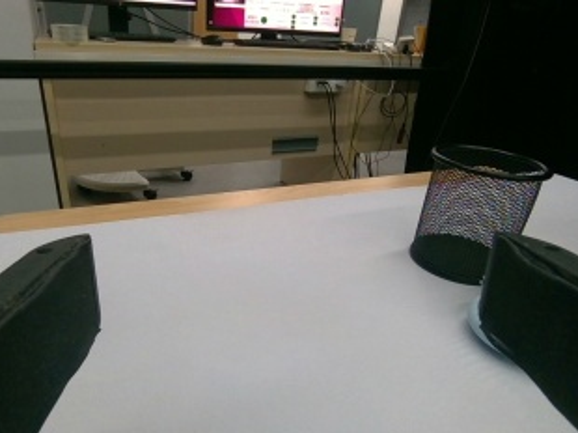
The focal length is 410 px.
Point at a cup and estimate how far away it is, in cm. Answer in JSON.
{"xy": [485, 180], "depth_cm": 30.2}
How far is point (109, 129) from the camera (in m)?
1.378
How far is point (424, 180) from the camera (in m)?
0.647
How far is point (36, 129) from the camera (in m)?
1.257
